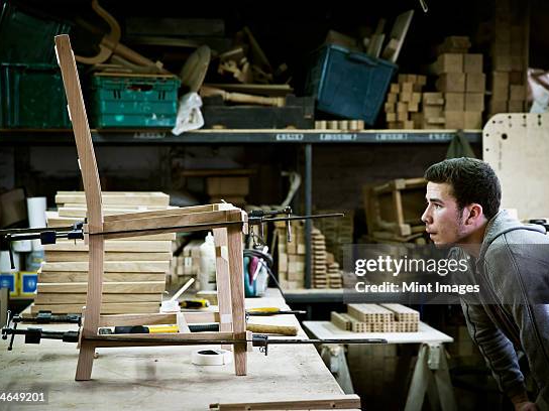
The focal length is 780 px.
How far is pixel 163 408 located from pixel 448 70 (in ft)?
13.9

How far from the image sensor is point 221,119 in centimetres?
563

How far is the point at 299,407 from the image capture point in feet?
7.03

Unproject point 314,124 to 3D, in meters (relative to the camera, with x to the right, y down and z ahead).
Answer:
(0.29, -0.59, 5.70)

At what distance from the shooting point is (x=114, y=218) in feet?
8.40

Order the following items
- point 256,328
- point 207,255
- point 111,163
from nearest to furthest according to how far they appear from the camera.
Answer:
point 256,328, point 207,255, point 111,163

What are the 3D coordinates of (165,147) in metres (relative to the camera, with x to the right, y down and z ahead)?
(-0.95, -0.50, 6.81)

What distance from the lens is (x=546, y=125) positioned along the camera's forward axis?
5721mm

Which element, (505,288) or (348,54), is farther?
(348,54)

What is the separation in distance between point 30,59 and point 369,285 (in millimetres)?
2856

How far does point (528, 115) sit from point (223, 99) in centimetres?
224

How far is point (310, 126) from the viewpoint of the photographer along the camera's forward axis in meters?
5.69

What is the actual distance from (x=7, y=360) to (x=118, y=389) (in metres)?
0.63

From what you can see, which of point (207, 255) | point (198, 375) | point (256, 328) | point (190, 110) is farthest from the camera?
point (190, 110)

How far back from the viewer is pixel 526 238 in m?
2.72

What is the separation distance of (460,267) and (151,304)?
135 centimetres

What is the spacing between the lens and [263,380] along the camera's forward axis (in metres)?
2.48

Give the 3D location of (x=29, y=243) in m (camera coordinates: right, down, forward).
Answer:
(-1.72, 0.27, 5.55)

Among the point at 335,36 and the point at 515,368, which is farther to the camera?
the point at 335,36

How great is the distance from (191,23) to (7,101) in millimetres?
1575

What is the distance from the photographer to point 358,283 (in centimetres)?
571

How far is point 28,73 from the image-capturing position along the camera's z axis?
17.7 feet

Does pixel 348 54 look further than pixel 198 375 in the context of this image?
Yes
